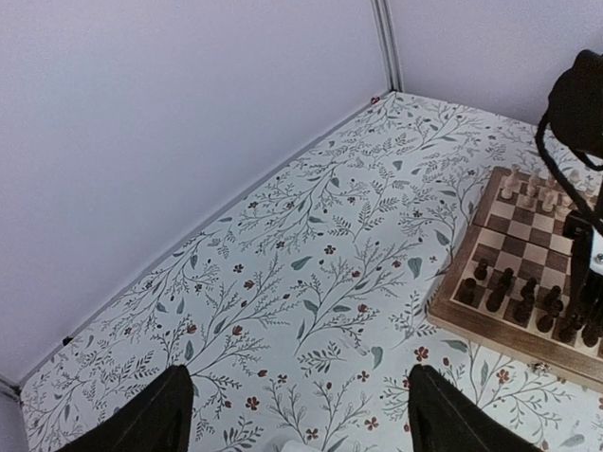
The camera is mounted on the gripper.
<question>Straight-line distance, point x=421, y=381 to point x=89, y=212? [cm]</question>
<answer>54.0 centimetres</answer>
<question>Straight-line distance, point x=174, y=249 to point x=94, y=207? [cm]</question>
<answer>16.7 centimetres</answer>
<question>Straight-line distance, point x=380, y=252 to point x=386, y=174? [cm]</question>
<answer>17.3 centimetres</answer>
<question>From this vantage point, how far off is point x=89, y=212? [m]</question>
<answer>0.457 metres</answer>
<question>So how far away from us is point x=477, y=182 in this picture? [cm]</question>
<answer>47.3 centimetres</answer>
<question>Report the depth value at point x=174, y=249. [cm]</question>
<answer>56.2 centimetres</answer>
